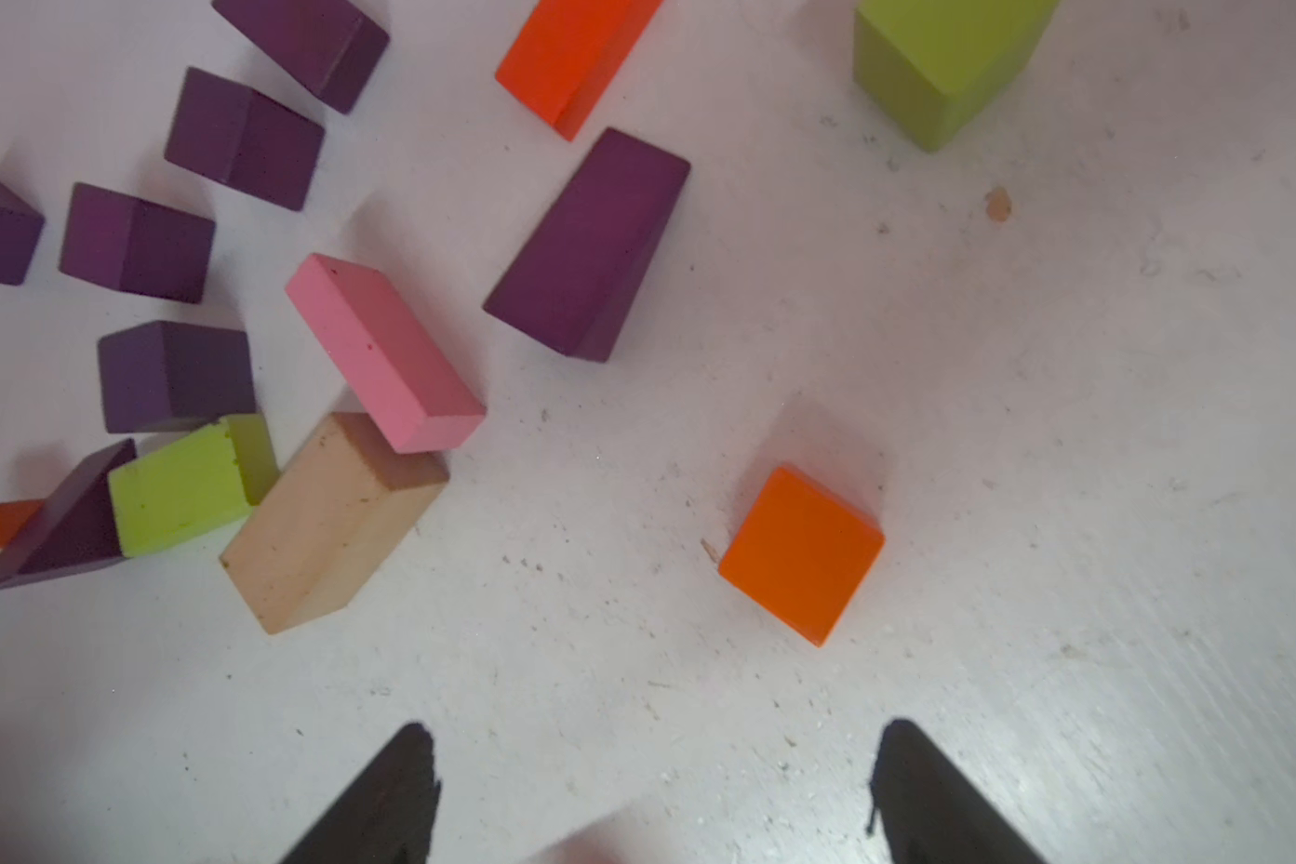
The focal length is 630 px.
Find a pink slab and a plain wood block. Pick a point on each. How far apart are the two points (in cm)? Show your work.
Pink slab: at (387, 353), depth ≈ 17.8 cm
Plain wood block: at (335, 521), depth ≈ 18.0 cm
Gap in the image plane ≈ 4.7 cm
Depth gap = 18.0 - 17.8 = 0.2 cm
Straight-line distance = √(gap in the image plane² + depth gap²) = √(4.7² + 0.2²) = 4.7 cm
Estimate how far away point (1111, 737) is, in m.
0.148
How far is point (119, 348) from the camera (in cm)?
20.5
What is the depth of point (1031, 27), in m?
0.129
